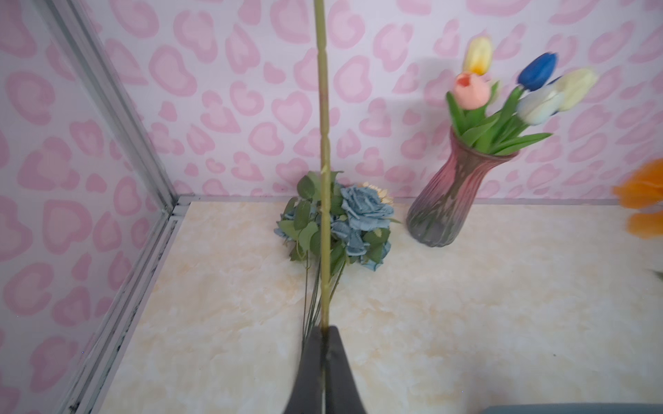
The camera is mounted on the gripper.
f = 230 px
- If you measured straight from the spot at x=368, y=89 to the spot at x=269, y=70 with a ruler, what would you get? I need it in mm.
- 173 millimeters
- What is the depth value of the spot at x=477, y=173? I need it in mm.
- 380 millimeters
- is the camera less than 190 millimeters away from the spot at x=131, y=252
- No
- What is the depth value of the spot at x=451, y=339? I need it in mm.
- 377 millimeters
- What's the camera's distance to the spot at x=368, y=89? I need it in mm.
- 414 millimeters
